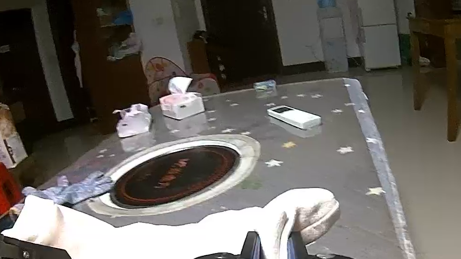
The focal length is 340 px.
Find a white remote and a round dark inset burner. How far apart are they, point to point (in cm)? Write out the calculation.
White remote: pixel (301, 119), depth ≈ 67.1 cm
Round dark inset burner: pixel (175, 175), depth ≈ 57.1 cm
Gap across the image ≈ 24.6 cm
Depth gap = 67.1 - 57.1 = 10.0 cm
Total distance = √(gap across the image² + depth gap²) = √(24.6² + 10.0²) = 26.6 cm
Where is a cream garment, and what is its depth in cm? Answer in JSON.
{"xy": [62, 224], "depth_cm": 21.9}
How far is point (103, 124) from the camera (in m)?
3.713
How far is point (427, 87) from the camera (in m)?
3.245
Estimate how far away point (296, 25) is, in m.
4.661
